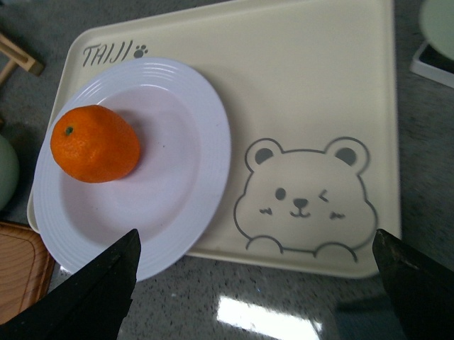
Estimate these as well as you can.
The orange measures 7 cm across.
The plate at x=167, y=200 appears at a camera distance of 27 cm.
